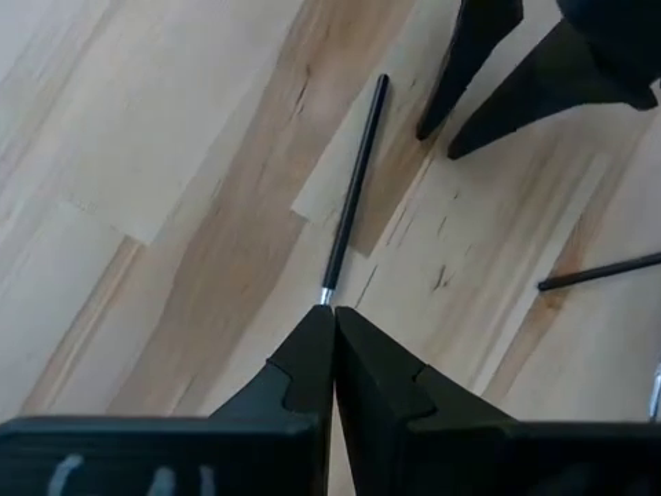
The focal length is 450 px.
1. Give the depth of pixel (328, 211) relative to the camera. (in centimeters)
20.9 centimeters.
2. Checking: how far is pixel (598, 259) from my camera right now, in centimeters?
24.4 centimeters.
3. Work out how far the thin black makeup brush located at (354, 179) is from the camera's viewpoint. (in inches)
8.3 inches.
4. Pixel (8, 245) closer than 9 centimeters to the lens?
No.
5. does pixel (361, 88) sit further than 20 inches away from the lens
No.
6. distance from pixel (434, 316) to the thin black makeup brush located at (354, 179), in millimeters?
77 millimeters.
